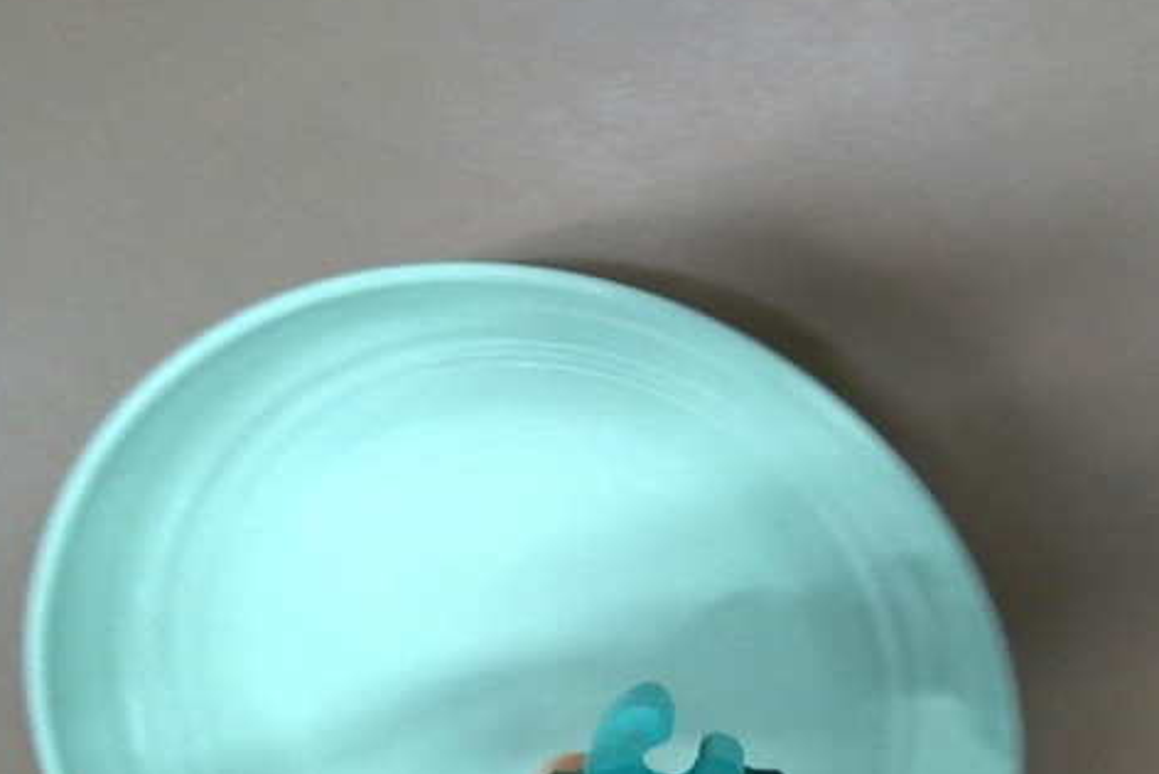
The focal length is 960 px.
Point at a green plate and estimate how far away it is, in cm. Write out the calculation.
Pixel: (362, 563)
Endpoints: (27, 630), (976, 576)
Span in the image = √((976 − 27)² + (630 − 576)²) = 951 px
Actual span ≈ 18.5 cm
Depth = focal length × actual span / span in the image = 960 × 18.5 / 951 = 18.7 cm
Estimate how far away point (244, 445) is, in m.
0.189
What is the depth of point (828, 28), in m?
0.169
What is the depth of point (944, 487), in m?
0.190
